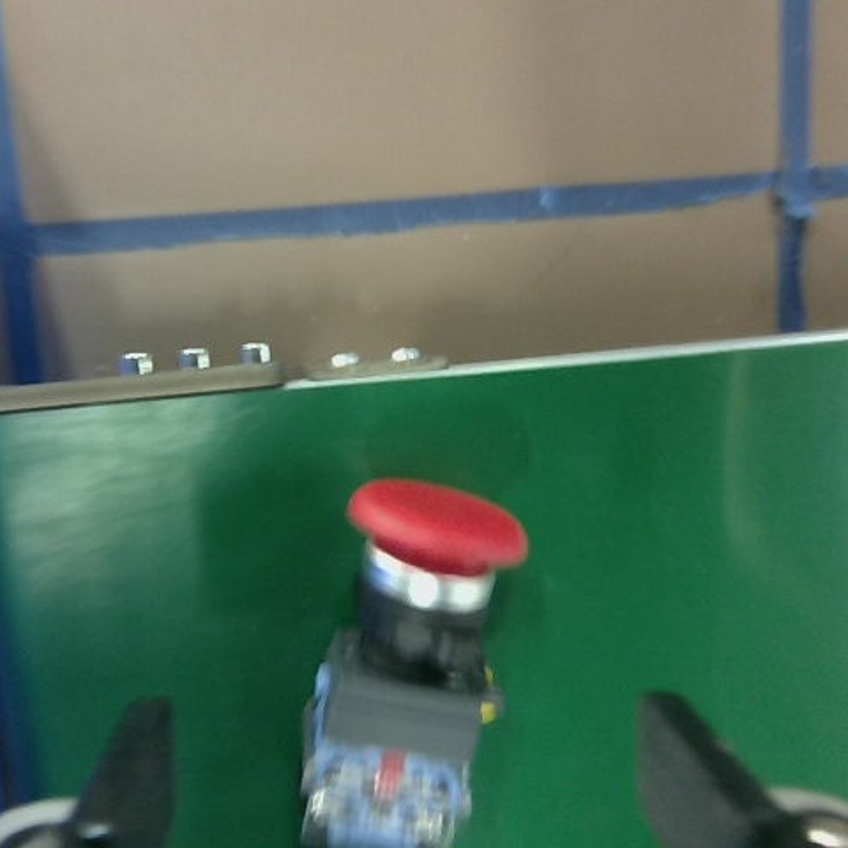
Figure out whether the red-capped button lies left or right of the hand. right
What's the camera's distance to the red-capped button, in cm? ~19.9 centimetres
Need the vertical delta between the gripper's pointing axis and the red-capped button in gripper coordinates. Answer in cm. 2.8 centimetres up
